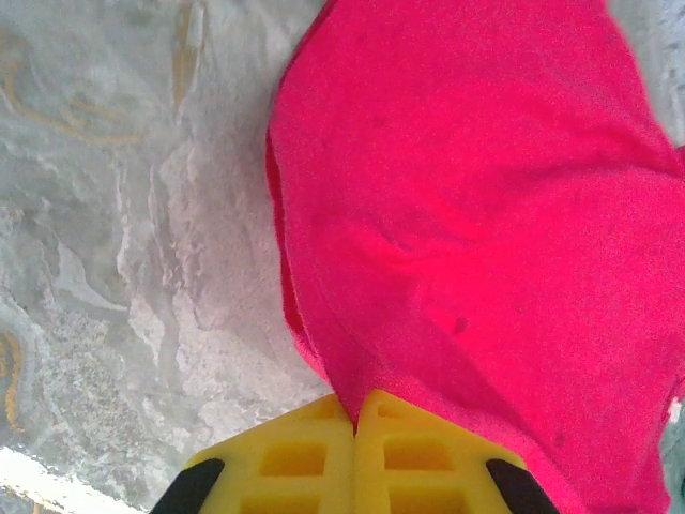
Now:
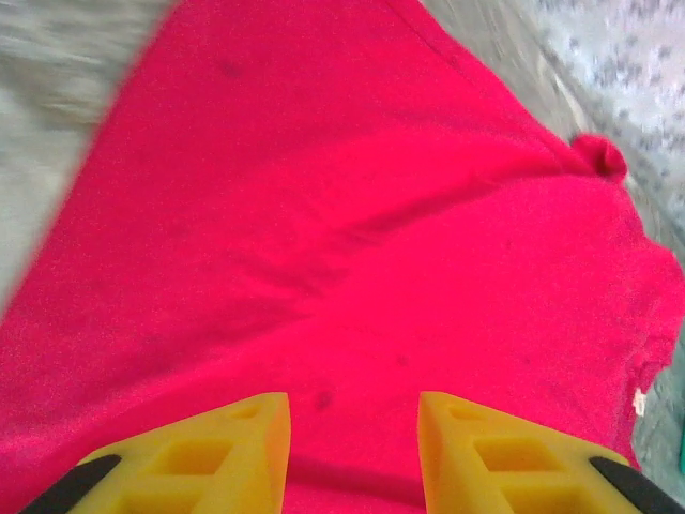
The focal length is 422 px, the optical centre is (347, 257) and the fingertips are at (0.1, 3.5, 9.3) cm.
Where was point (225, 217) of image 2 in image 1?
[415, 125]
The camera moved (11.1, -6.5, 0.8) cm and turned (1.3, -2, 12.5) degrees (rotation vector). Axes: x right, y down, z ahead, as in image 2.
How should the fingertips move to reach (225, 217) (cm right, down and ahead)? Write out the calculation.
In image 1: (415, 125)
Lens distortion: small
With the camera's turn undone = (415, 125) rotated by (-1.3, 2, -12.5) degrees = (400, 122)
Shift in x = 400 - 225 = 175 px
Pixels from centre = 400 - 347 = 53 px
Depth = (focal length * move right - pixels from centre * move ahead) / shift = (422 * 11.1 - 53 * 0.8) / 175 = (4684.2 - 42.4) / 175 = 4641.8 / 175 = 26.5 cm
Right of the camera = (x - centre x) * depth / focal length = (225 - 347) * 26.5 / 422 = -7.7 cm
Down from the camera = (y - centre y) * depth / focal length = (217 - 257) * 26.5 / 422 = -2.5 cm
From the fingertips = (right, down, depth) - fingertips = (-7.7, -2.5, 26.5) - (0.1, 3.5, 9.3) = (-7.8, -6.0, 17.2) cm
Between the fingers? no
